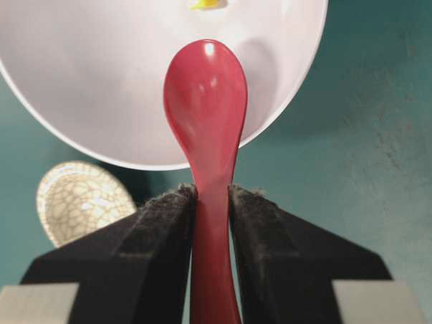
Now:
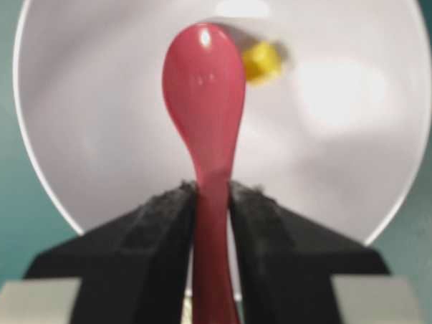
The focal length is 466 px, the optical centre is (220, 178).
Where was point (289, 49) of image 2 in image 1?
out of view
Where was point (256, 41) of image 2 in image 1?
out of view
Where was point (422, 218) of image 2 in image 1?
[336, 133]
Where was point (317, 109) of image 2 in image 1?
[248, 18]
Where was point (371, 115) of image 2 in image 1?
[289, 21]
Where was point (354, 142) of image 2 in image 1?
[275, 46]
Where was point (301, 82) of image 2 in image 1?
out of view
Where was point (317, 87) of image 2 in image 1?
out of view
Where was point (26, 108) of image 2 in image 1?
out of view
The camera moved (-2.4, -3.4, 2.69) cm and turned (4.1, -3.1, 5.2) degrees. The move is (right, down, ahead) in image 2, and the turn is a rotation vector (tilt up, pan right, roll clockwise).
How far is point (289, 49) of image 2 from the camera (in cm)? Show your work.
Same point in image 1: out of view, so can't triangulate
Depth ≈ 21.0 cm
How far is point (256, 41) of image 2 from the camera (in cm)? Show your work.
Same point in image 1: out of view, so can't triangulate
Depth ≈ 21.2 cm
